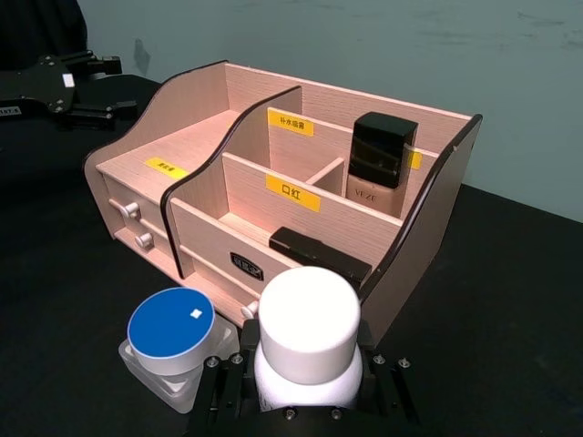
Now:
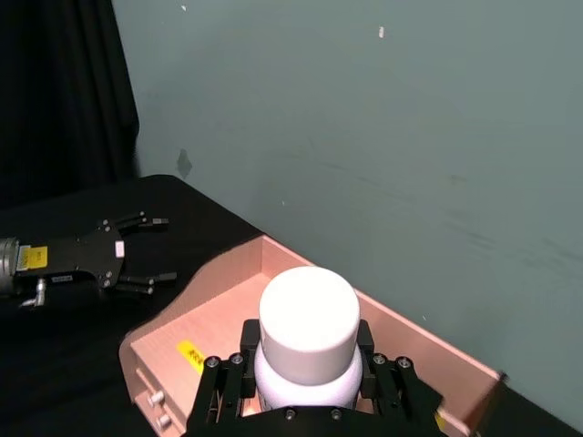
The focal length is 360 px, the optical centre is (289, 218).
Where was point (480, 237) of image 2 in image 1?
[451, 33]
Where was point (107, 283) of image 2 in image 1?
[59, 109]
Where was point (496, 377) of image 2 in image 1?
[470, 118]
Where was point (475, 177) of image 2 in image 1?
out of view
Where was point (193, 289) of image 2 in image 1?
[156, 113]
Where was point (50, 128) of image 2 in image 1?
out of view
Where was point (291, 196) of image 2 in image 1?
[255, 55]
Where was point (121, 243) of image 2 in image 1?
[70, 75]
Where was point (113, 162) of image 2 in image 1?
hidden
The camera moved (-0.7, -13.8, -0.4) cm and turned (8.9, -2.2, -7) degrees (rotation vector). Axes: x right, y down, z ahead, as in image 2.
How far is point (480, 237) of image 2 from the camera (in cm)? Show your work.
Match in image 1: (451, 33)
Lens distortion: small
Without the rotation = (451, 33) rotated by (-8.9, 2.2, 7) degrees = (475, 117)
Disparity in y = 117 - 237 = -120 px
Pixels from centre = 117 - 218 = -101 px
Depth = (focal length × move down - pixels from centre × move ahead) / disparity = (360 × (-13.8) - (-101) × (-0.4)) / (-120) = (-4968 - 40.4) / (-120) = -5008.4 / (-120) = 41.7 cm
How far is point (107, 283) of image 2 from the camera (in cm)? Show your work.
Match in image 1: (59, 109)
Lens distortion: small
Without the rotation = (59, 109) rotated by (-8.9, 2.2, 7) degrees = (97, 145)
Disparity in y = 145 - 283 = -138 px
Pixels from centre = 145 - 218 = -73 px
Depth = (focal length × move down - pixels from centre × move ahead) / disparity = (360 × (-13.8) - (-73) × (-0.4)) / (-138) = (-4968 - 29.2) / (-138) = -4997.2 / (-138) = 36.2 cm
